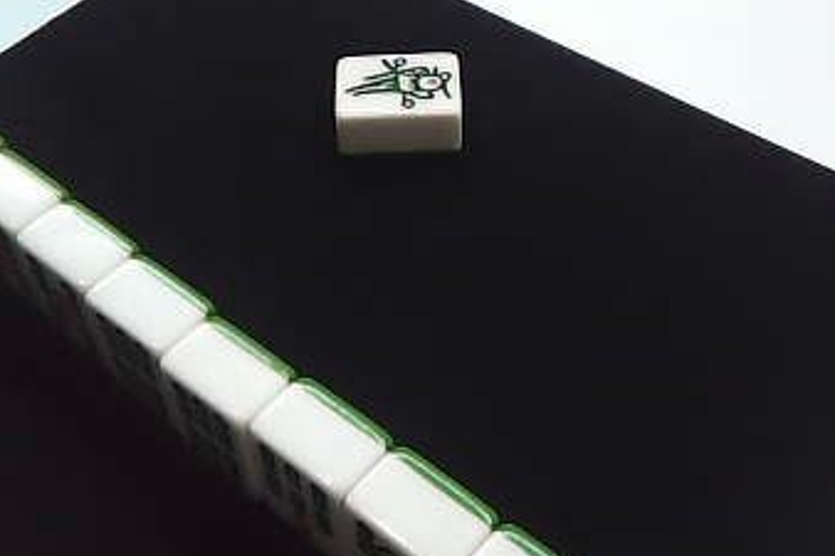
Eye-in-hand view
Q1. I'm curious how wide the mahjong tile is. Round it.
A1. 4 centimeters

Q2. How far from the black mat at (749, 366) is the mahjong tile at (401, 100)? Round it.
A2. 15 centimeters

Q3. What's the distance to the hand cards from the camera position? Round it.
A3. 29 centimeters

